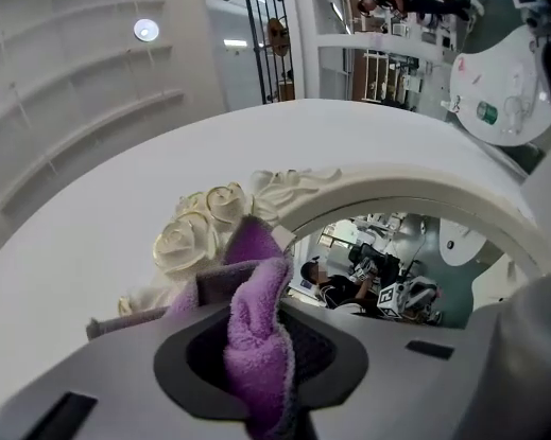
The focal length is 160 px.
Input: Say whether point (332, 211) sits closer to the lens than point (265, 220) does. Return a boolean.
Output: False
Input: How much depth separates point (257, 286) from point (333, 214)? Roughly is fine.
Output: Point (333, 214) is 10 cm farther back.
Input: What depth would a depth sensor at the camera report for point (391, 204)? Roughly is fine.
Output: 21 cm, roughly.
Input: So how far away from us is point (260, 254) in this picture? Roughly is fine.
Output: I'd estimate 10 cm.
Input: How far do you reckon point (265, 220) is from point (332, 211)? Roughly is fine.
Output: approx 9 cm
Input: If I'm looking through this camera, how far away is point (253, 311)? Roughly is fine.
Output: I'd estimate 7 cm.
Input: Distance between point (391, 204) and point (333, 214) please
Roughly is fine.
Output: The distance is about 10 cm.
